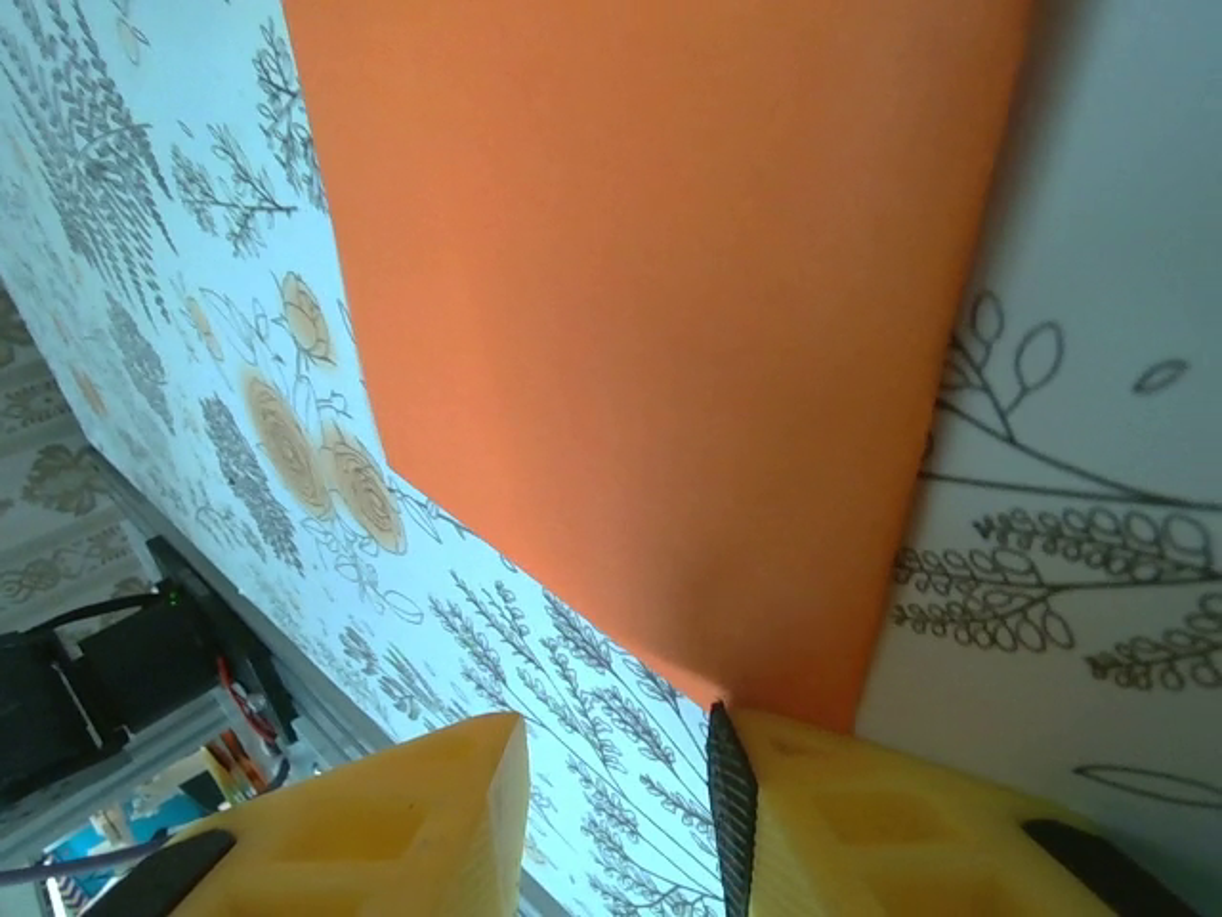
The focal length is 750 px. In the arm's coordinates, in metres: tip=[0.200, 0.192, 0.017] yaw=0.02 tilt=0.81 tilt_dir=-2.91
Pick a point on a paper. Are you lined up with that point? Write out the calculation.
Paper: at (650, 287)
Spot straight below the gripper: (681, 693)
Offset right in the picture ≈ -0.006 m
Offset up in the picture ≈ 0.055 m
Picture right, in the arm's axes = (cos(yaw), sin(yaw)) = (cos(0.02), sin(0.02)) = (1.000, 0.020)
Picture up, in the arm's axes = (-sin(yaw), cos(yaw)) = (-0.020, 1.000)
Move = offset right × picture right + offset up × picture up = -0.006 × (1.000, 0.020) + 0.055 × (-0.020, 1.000) = (-0.007, 0.055) m
Target = tip + move = (0.200, 0.192) + (-0.007, 0.055) = (0.193, 0.247) m
Distance to move = √((-0.007)² + 0.055²) = 0.055 m
Lined up (within 0.02 m)? 0.055 ≥ 0.02, so no
